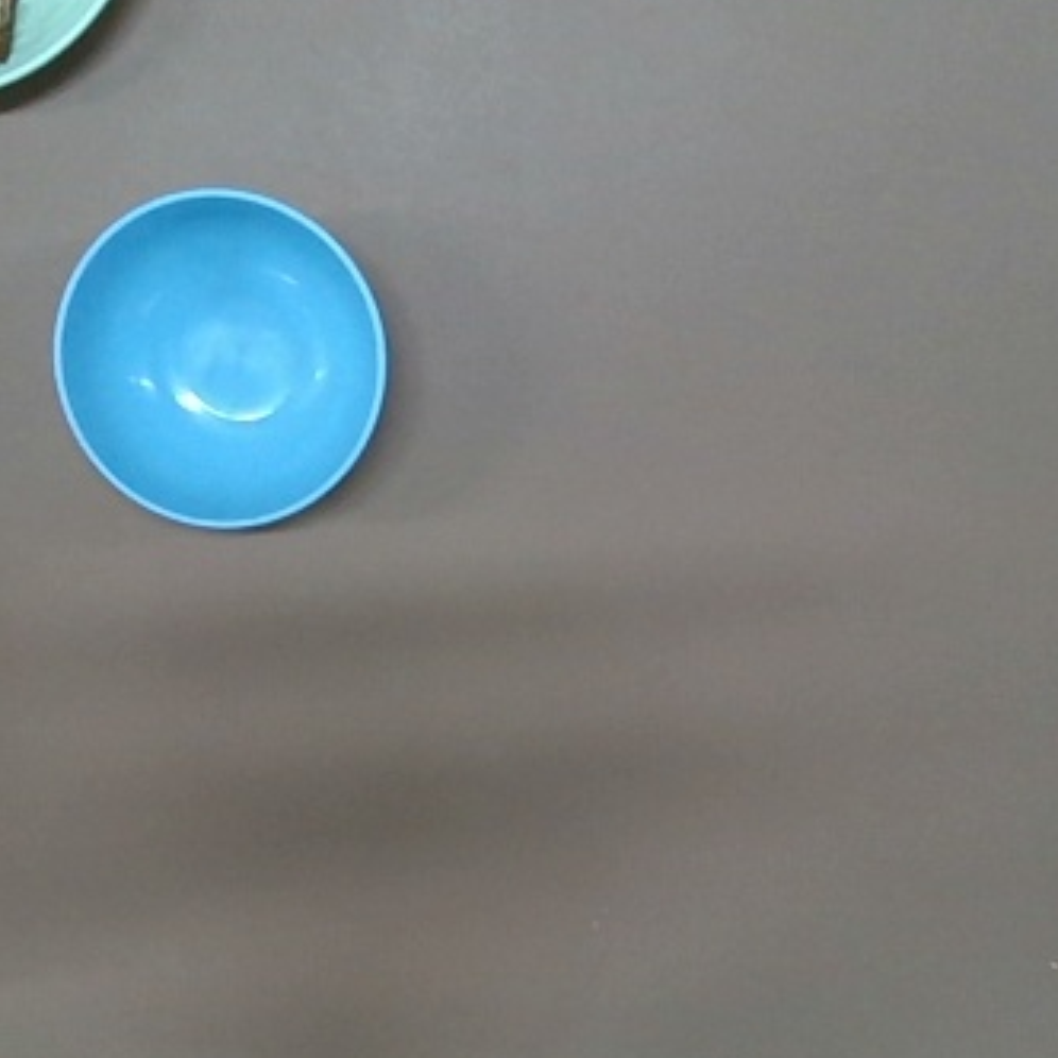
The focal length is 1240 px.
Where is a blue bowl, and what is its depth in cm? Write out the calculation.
Pixel: (218, 326)
Opposite edges: (219, 189), (219, 527)
Size in the image = 527 - 189 = 338 px
Actual size ~ 13.6 cm
Distance from the camera = focal length * actual size / size in the image = 1240 * 13.6 / 338 = 49.9 cm
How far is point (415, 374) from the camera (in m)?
0.553
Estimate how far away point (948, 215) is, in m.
0.533
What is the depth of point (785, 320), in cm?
54.5
